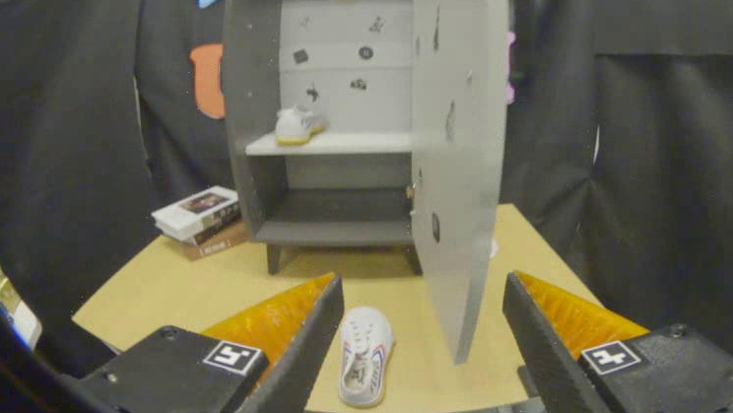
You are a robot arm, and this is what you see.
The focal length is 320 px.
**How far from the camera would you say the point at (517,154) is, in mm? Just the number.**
1123

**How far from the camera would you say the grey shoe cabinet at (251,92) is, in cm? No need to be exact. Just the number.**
62

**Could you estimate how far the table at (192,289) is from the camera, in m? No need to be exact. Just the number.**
0.65

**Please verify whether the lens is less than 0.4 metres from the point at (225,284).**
no

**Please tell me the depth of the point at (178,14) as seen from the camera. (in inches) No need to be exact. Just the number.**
32

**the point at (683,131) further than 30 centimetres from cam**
yes

